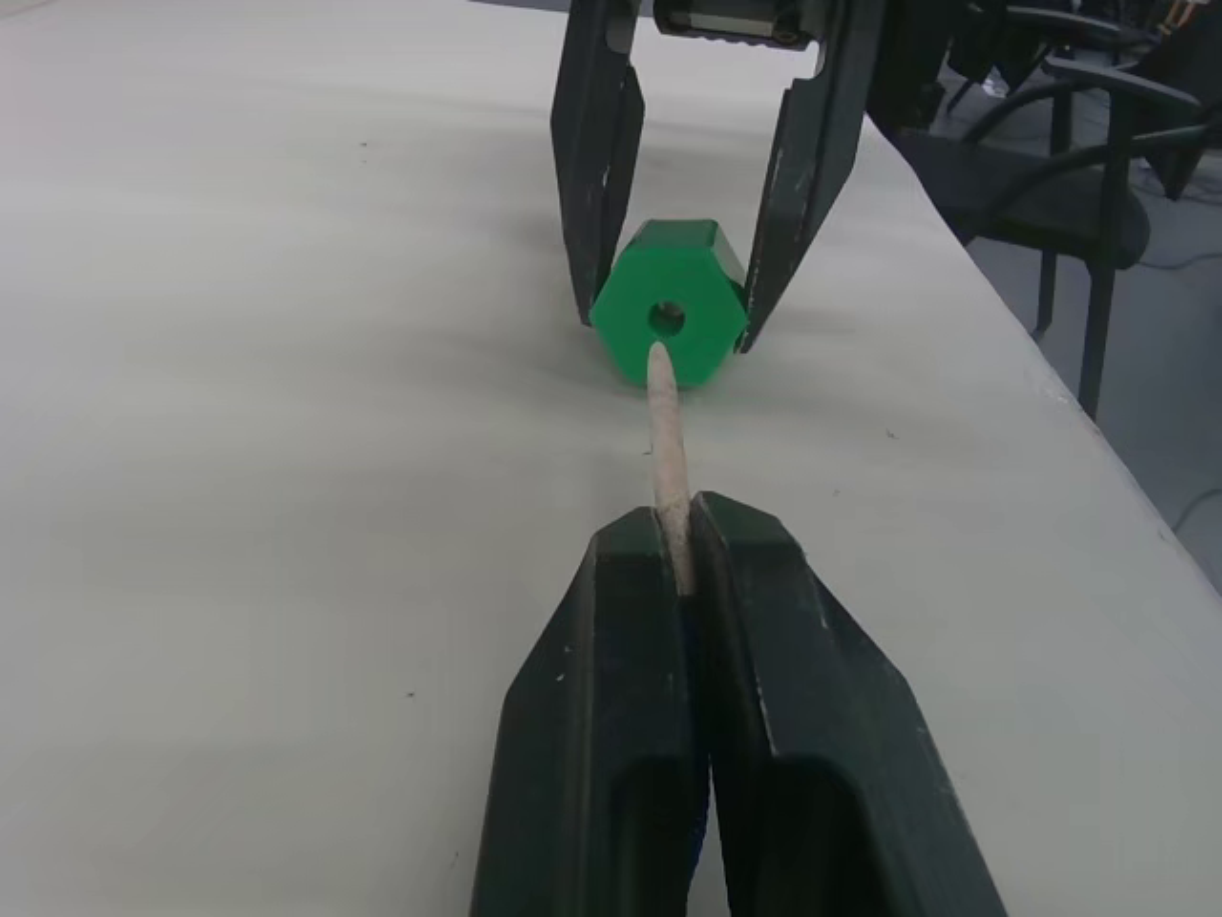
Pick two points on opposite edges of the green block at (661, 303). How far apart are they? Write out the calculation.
Real size ≈ 2.6 cm
Edges: (596, 303), (741, 303)
Size in the image = 741 − 596 = 145 px
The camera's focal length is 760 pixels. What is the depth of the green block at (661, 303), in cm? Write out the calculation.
Distance = focal length × real size ÷ size in the image = 760 × 2.6 ÷ 145 = 13.6 cm
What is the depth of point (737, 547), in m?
0.075
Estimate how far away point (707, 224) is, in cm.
14.3
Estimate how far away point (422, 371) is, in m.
0.144
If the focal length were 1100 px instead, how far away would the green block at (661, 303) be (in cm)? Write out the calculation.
Distance = focal length × real size ÷ size in the image = 1100 × 2.6 ÷ 145 = 19.7 cm
